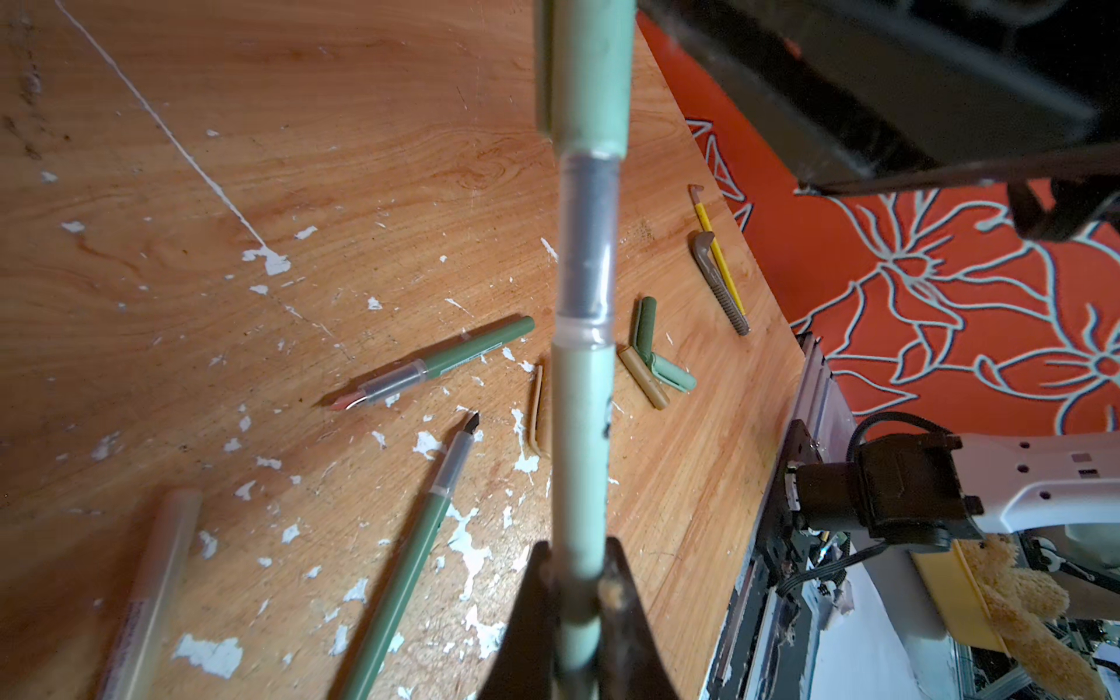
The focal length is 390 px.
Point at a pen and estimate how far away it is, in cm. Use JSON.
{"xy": [433, 366], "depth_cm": 20.4}
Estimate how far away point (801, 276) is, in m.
0.63
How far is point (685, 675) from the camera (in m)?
0.27
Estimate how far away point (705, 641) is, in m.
0.29
